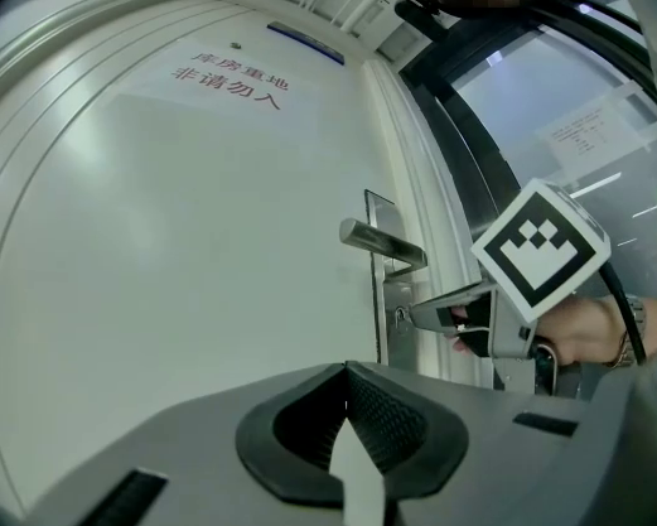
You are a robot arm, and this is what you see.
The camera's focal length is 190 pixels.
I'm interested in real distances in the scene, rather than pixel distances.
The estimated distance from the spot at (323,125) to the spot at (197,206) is 10.1 inches.
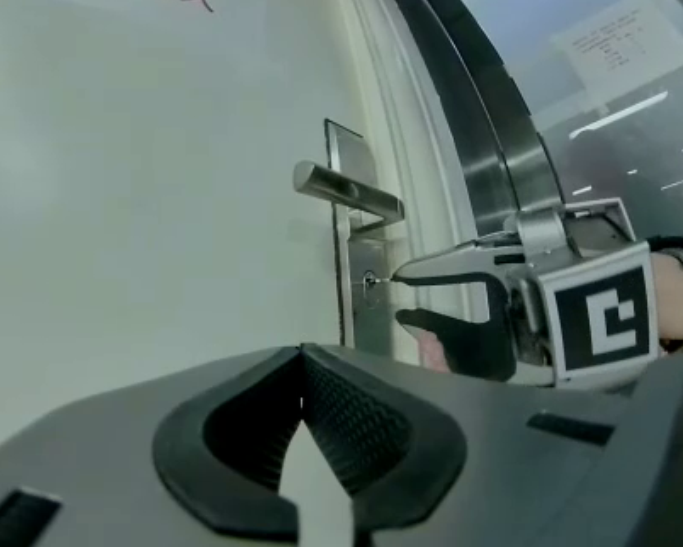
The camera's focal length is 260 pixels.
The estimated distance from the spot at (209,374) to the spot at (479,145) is 26.5 inches.
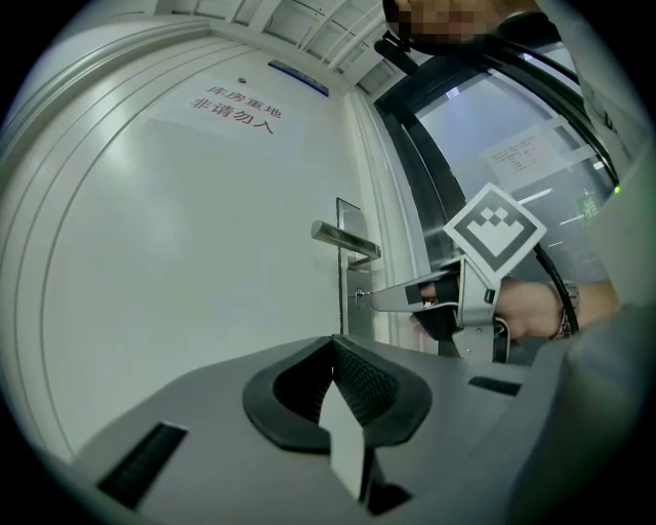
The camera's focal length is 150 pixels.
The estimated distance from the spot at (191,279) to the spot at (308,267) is 5.9 inches.
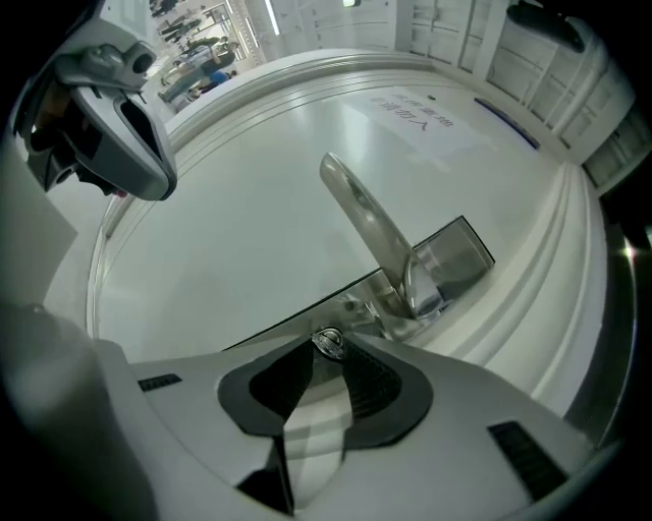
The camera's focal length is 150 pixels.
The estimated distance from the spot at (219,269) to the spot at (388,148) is 11.6 inches.
